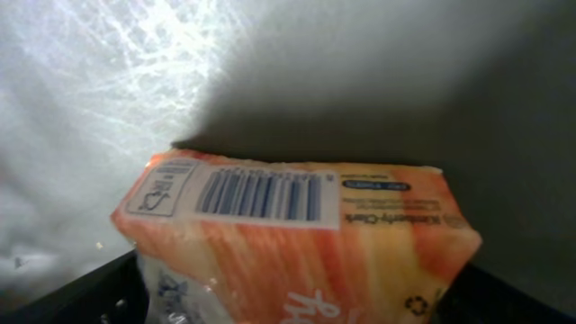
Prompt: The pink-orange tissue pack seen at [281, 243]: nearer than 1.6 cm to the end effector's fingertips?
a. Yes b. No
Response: b

